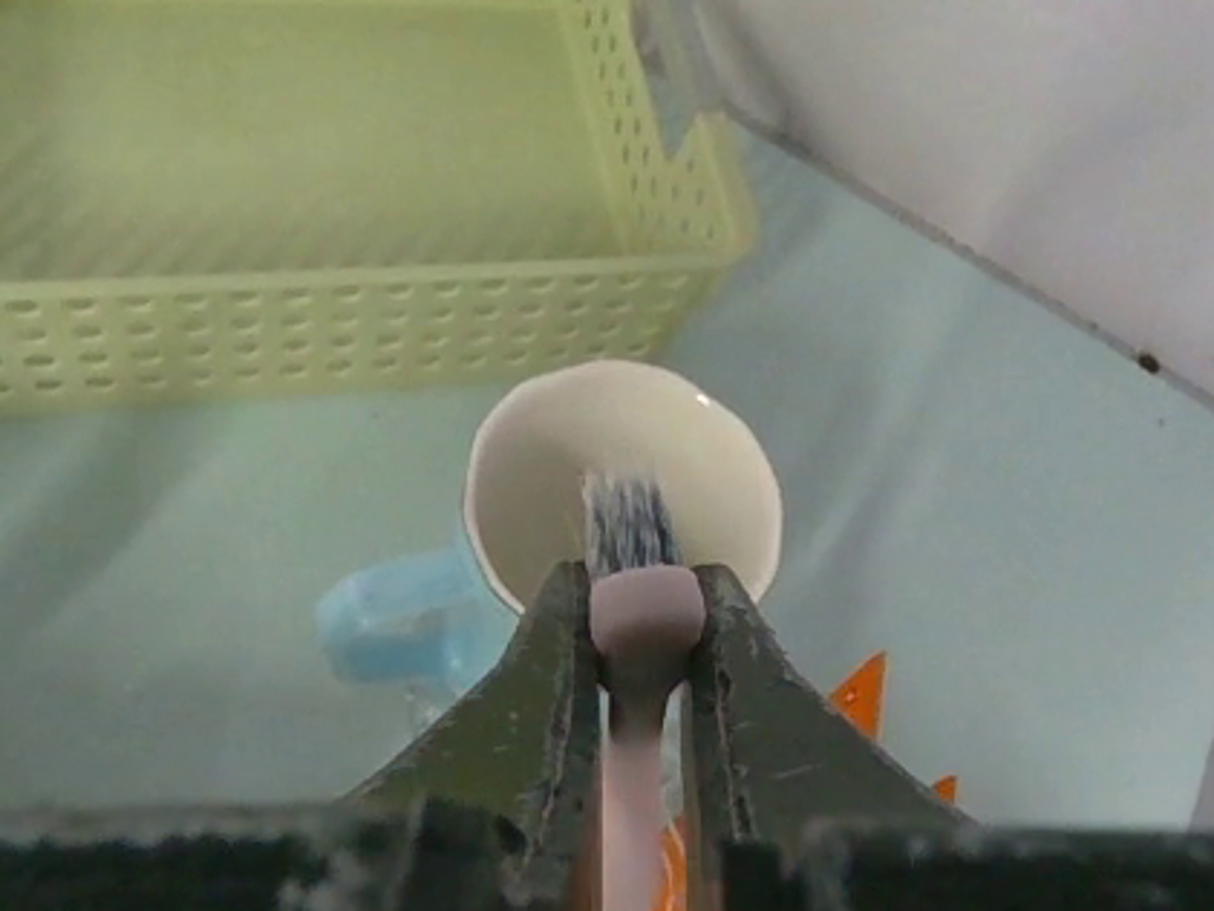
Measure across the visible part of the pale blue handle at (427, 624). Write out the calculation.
Actual size ~ 4.4 cm
Endpoints: (323, 651), (499, 607)
Apparent size = sqrt((499 - 323)**2 + (651 - 607)**2) = 181 px
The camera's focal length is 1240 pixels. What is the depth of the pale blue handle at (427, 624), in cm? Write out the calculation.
Distance from the camera = focal length * actual size / apparent size = 1240 * 4.4 / 181 = 30.1 cm
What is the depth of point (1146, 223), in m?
0.512
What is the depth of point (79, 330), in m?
0.357
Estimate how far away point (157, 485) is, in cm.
39.9
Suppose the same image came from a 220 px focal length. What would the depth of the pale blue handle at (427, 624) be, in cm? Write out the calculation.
Distance from the camera = focal length * actual size / apparent size = 220 * 4.4 / 181 = 5.3 cm
